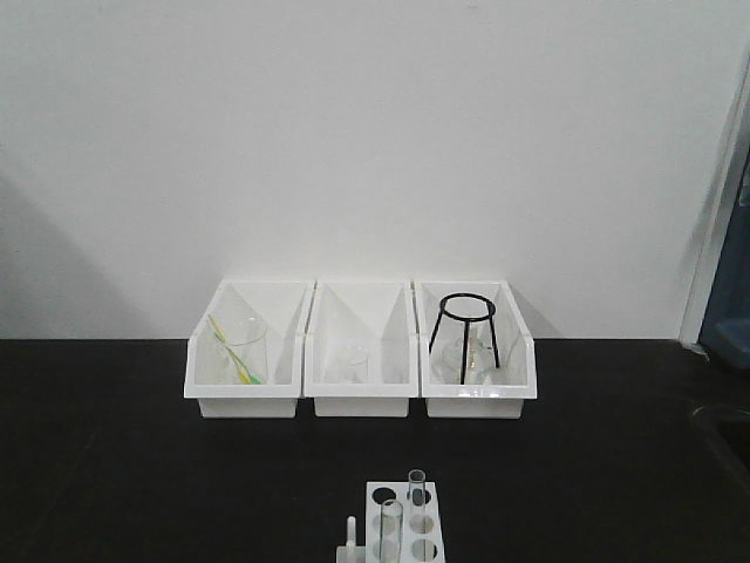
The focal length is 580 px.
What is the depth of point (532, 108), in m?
0.847
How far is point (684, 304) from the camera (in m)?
0.967
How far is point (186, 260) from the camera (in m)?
0.942
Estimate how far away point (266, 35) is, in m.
0.806
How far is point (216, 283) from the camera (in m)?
0.955
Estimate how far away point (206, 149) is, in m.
0.871
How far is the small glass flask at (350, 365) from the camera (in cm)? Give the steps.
Edges: (333, 365), (368, 365)
Actual size ≈ 5.7 cm
Apparent size = 368 − 333 = 35 px
Distance = focal length × actual size ÷ apparent size = 580 × 5.7 ÷ 35 = 94.5 cm
